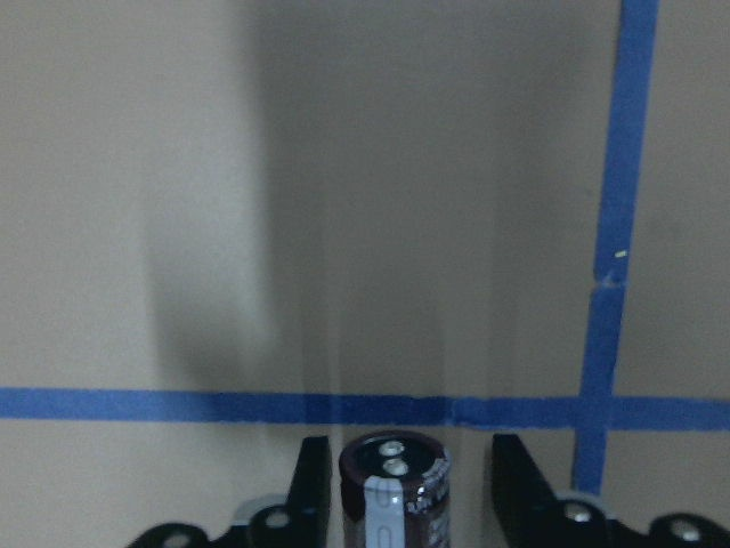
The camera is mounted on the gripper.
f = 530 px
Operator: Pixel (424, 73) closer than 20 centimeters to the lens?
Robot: Yep
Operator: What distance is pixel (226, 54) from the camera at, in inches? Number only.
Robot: 5.5
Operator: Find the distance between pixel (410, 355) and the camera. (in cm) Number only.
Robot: 15.6
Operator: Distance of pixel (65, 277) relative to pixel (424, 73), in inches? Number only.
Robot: 4.5
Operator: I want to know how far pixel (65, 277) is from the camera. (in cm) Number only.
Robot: 15.0
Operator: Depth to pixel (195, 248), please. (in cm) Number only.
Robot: 14.9
